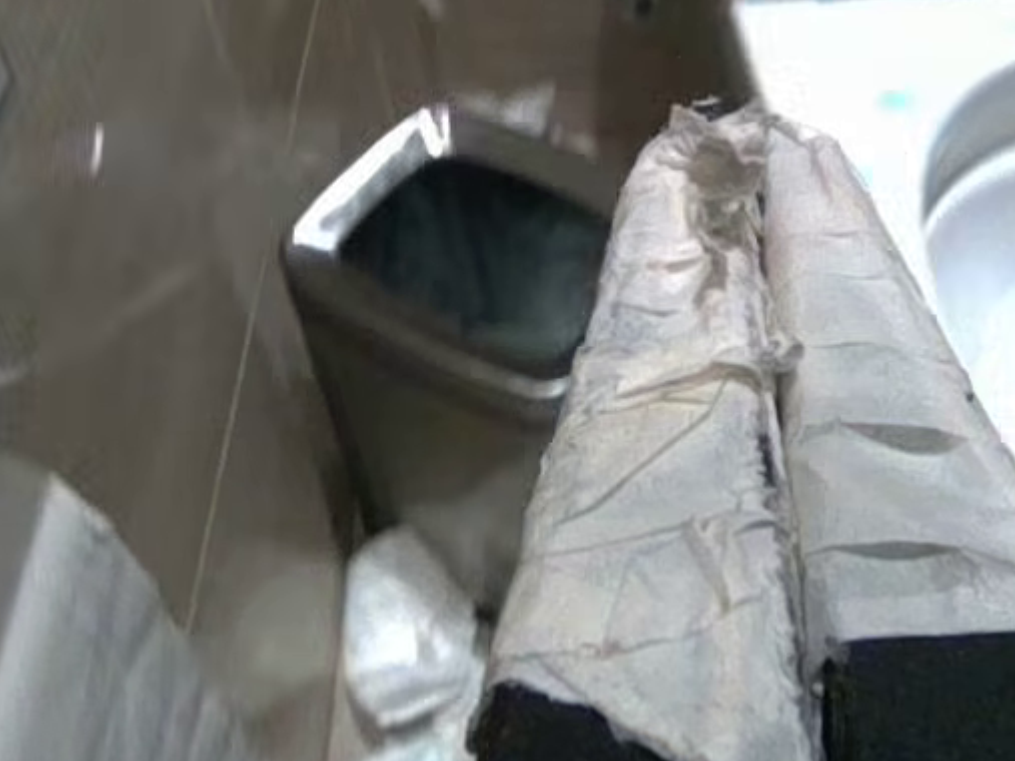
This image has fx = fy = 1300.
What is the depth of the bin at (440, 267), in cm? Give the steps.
Real size ≈ 30.0 cm
Opposite edges: (365, 520), (485, 121)
Size in the image = √((485 − 365)² + (520 − 121)²) = 417 px
Distance = focal length × real size ÷ size in the image = 1300 × 30.0 ÷ 417 = 93.5 cm
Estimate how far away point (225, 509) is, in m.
0.69
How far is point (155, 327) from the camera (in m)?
0.61
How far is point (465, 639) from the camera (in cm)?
88.2
